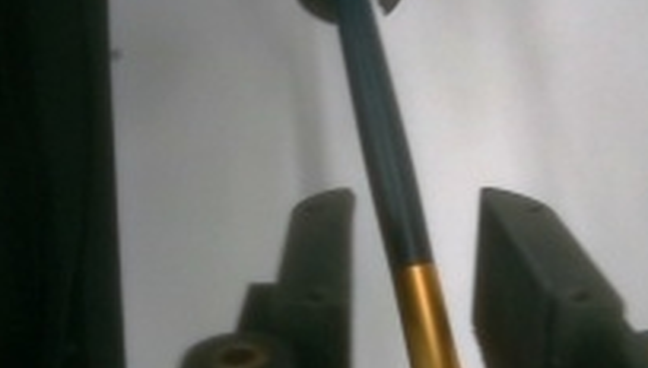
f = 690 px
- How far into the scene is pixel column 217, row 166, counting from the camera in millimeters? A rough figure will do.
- approx. 201 millimetres
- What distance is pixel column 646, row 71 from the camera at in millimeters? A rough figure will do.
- approx. 183 millimetres
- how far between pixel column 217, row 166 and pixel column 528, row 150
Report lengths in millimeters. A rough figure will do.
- approx. 88 millimetres
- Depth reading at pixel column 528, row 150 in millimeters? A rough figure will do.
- approx. 187 millimetres
